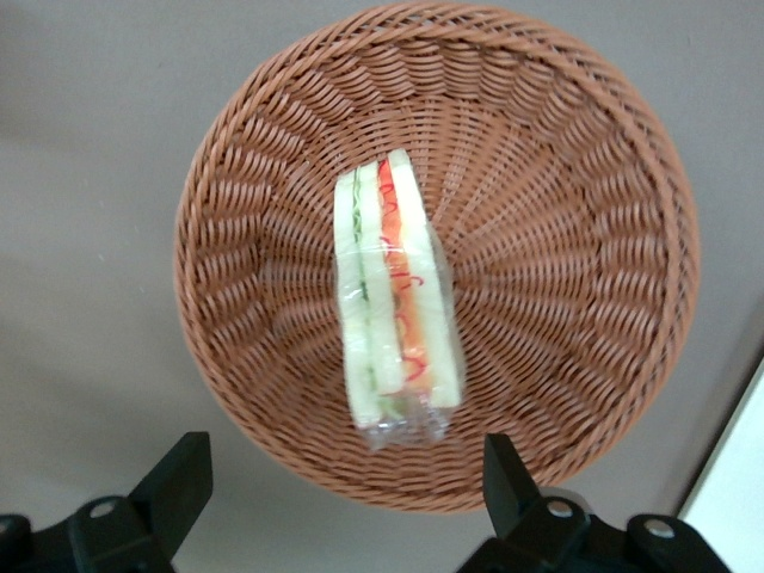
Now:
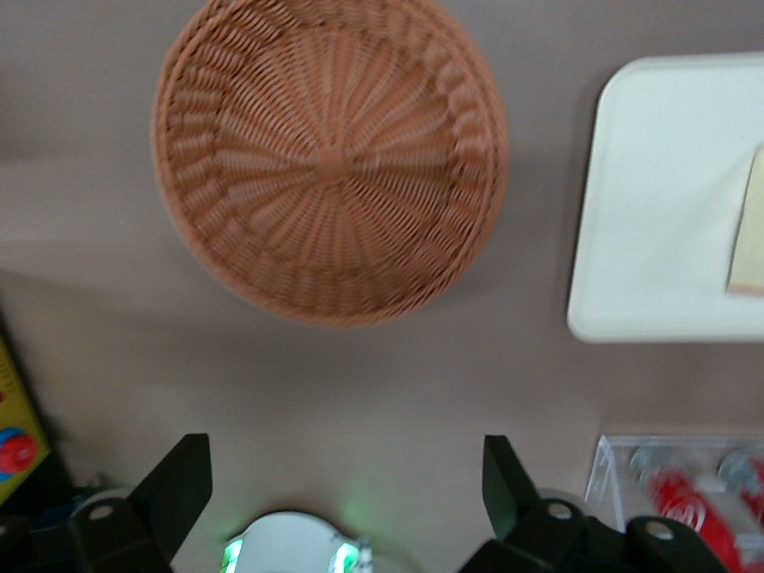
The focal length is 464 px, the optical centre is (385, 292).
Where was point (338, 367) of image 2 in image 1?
[321, 538]
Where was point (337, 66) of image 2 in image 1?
[473, 158]
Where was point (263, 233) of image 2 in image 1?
[287, 336]
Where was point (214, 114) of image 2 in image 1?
[285, 163]
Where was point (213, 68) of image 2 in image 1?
[309, 106]
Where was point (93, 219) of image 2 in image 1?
[64, 241]
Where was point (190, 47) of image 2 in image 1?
[296, 67]
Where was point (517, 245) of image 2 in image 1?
[621, 454]
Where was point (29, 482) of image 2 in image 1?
out of view
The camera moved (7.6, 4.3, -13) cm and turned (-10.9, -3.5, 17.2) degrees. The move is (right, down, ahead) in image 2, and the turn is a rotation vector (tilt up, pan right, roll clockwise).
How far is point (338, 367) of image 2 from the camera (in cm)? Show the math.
Match in image 1: (321, 538)
Lens distortion: small
With the camera's turn undone = (321, 538) rotated by (10.9, 3.5, -17.2) degrees = (410, 438)
Disparity in x = 410 − 338 = 72 px
Pixels from centre = 410 − 385 = 25 px
Depth = (focal length × move right − pixels from centre × move ahead) ÷ disparity = (464 × 7.6 − 25 × (-13)) ÷ 72 = (3526.4 − (-325)) ÷ 72 = 3851.4 ÷ 72 = 53.5 cm
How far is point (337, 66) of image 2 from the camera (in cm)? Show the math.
Match in image 1: (473, 158)
Lens distortion: small
With the camera's turn undone = (473, 158) rotated by (10.9, 3.5, -17.2) degrees = (449, 27)
Disparity in x = 449 − 337 = 112 px
Pixels from centre = 449 − 385 = 64 px
Depth = (focal length × move right − pixels from centre × move ahead) ÷ disparity = (464 × 7.6 − 64 × (-13)) ÷ 112 = (3526.4 − (-832)) ÷ 112 = 4358.4 ÷ 112 = 38.9 cm
